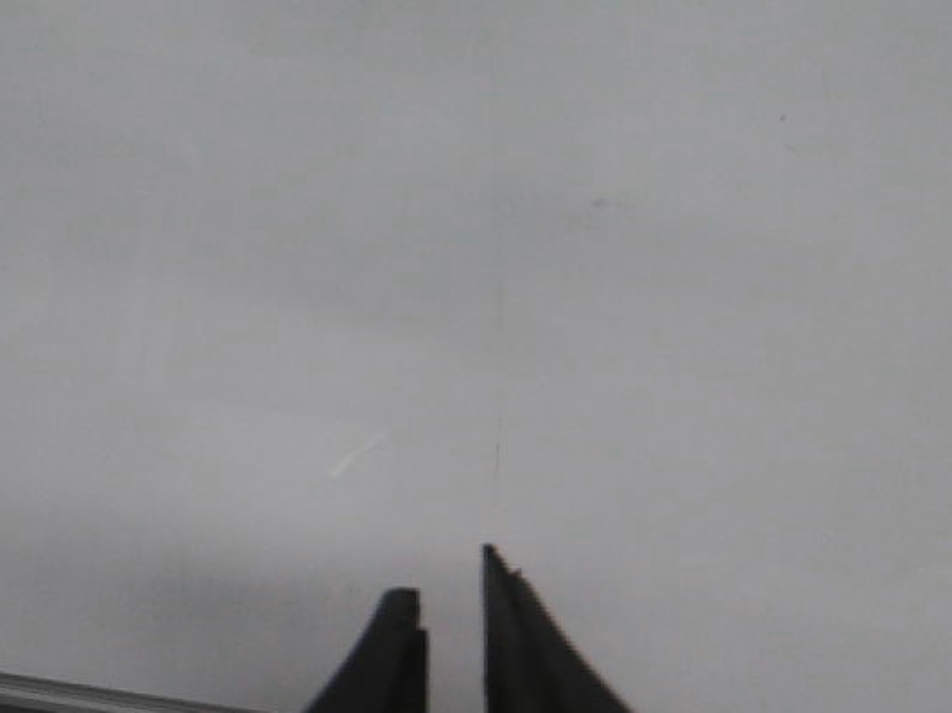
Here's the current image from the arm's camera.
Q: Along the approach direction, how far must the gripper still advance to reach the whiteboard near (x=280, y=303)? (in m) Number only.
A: 0.194
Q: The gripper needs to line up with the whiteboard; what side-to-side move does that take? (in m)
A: left 0.058
